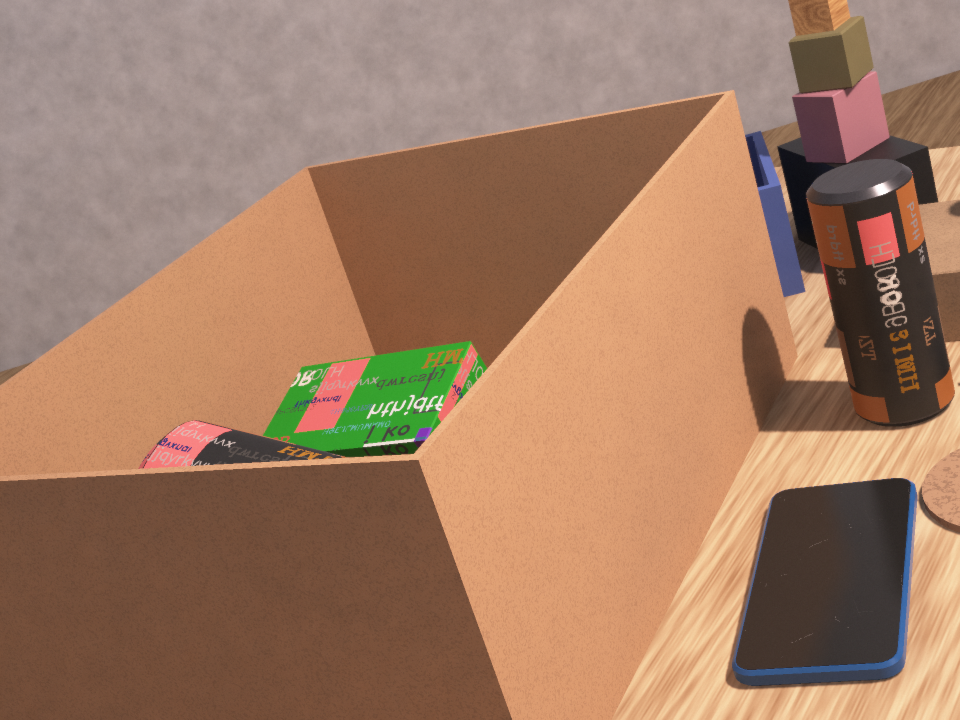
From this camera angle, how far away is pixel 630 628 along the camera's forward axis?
63.8 cm

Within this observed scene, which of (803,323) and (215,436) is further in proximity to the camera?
(803,323)

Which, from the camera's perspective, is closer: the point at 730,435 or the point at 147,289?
the point at 730,435

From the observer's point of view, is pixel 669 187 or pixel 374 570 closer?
pixel 374 570

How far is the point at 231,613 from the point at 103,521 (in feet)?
0.212

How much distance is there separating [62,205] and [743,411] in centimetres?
310.0

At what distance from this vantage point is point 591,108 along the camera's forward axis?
361.1 cm

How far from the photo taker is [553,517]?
583 mm

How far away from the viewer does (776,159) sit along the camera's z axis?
3.429 metres

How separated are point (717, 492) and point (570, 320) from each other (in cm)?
17.8

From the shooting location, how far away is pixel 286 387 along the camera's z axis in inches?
36.19

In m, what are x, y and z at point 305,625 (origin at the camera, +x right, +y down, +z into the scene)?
(-0.068, 0.104, 0.565)

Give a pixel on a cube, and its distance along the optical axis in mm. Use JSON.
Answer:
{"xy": [832, 57], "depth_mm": 923}

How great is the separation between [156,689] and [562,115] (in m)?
3.100

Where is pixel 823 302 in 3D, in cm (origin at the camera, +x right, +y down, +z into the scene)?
(22.3, -3.7, 93.6)

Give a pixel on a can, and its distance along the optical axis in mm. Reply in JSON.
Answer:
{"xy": [881, 291], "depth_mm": 729}

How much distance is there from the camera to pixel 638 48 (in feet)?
11.691

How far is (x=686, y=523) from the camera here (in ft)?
2.308

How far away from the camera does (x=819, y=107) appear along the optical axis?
0.938 metres
